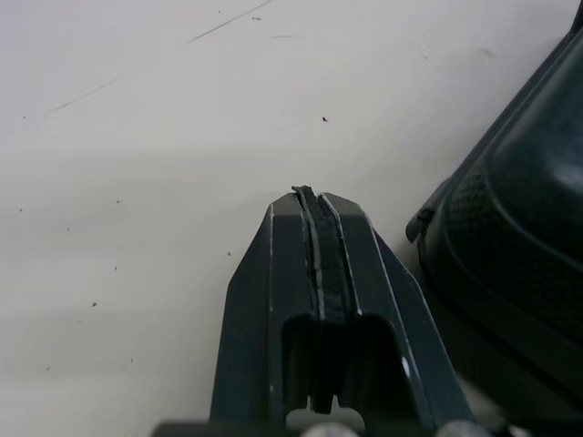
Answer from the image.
Length of the straight line joining pixel [230, 293] and pixel [294, 194] (meters)? Answer in a sentence.

It comes to 0.035 metres.

Camera distance of pixel [403, 275] (meters)? Answer in a sentence.

That's 0.064 metres.

I'd like the distance from the camera to pixel [130, 365]. Answer in meters. Tell me briefly.

Close to 0.095 metres.

Checking: how far is pixel [416, 299] from my camera right now (meters)? Answer in a sentence.

Its depth is about 0.061 metres.

What's the z-distance of pixel [294, 194] from the camera (meters)? Tell me briefly.

Roughly 0.088 metres from the viewpoint.

Checking: how far is pixel [403, 275] from pixel [456, 247] (meters)? Tell me briefly.

Estimated: 0.022 metres.

Is pixel [230, 293] less than 0.04 metres away from where the picture was taken? (yes/no)

no

